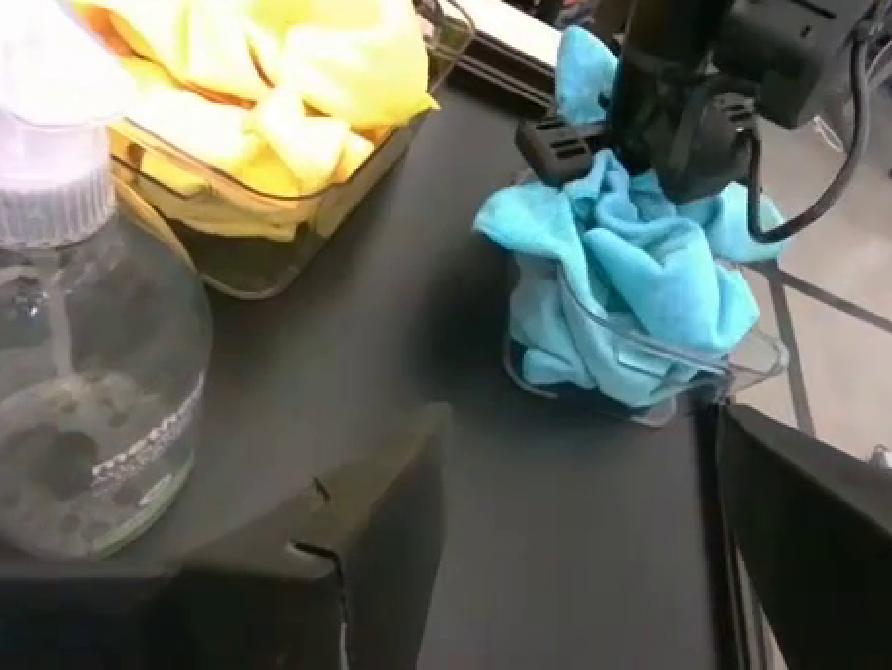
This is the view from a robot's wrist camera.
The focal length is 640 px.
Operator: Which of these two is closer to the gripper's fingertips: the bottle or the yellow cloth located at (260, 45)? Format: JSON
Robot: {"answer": "bottle"}
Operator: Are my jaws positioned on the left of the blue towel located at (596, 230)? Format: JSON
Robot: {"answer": true}
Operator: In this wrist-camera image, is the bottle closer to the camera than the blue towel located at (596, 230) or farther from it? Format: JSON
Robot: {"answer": "closer"}
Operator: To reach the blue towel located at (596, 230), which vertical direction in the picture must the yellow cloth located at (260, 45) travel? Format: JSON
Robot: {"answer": "down"}
